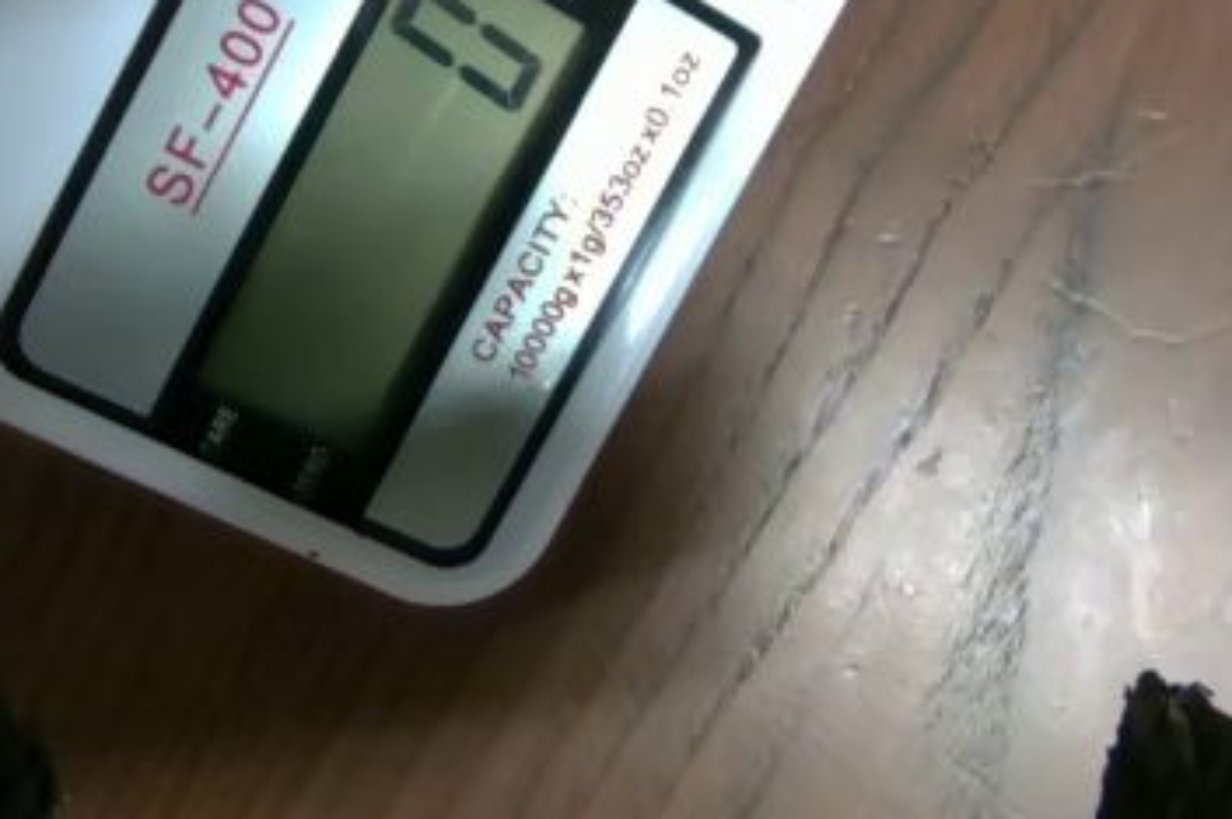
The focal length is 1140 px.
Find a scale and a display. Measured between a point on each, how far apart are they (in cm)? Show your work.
Scale: at (232, 141), depth ≈ 11.6 cm
Display: at (463, 54), depth ≈ 11.9 cm
Gap in the image plane ≈ 2.5 cm
Depth gap = 11.9 − 11.6 = 0.3 cm
Straight-line distance = √(gap in the image plane² + depth gap²) = √(2.5² + 0.3²) = 2.5 cm
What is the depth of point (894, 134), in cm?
14.3
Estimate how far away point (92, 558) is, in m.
0.140
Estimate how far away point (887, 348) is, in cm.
14.7
